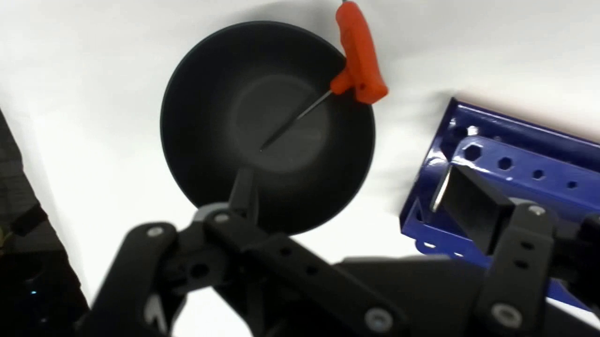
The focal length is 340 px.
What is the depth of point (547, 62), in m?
0.28
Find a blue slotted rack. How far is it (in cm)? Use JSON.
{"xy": [549, 166], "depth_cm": 27.7}
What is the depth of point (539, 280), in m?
0.08
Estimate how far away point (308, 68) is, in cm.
32.1
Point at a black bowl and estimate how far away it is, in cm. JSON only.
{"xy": [243, 108], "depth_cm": 35.7}
